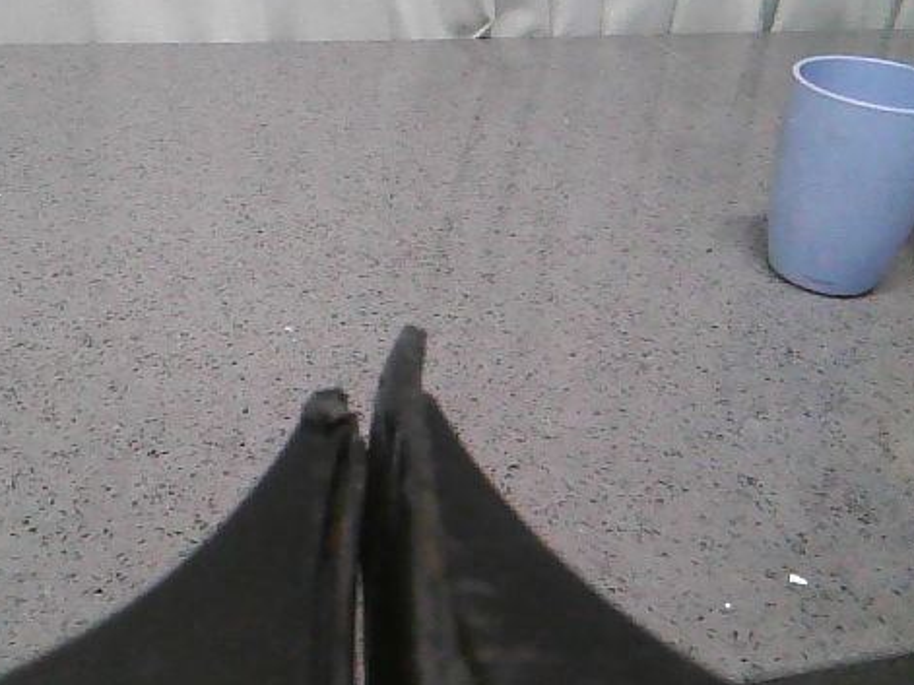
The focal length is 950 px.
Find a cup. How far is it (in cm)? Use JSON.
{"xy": [870, 130], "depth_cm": 43.2}
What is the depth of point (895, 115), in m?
0.425
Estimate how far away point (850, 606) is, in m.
0.316
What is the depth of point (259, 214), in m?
0.542
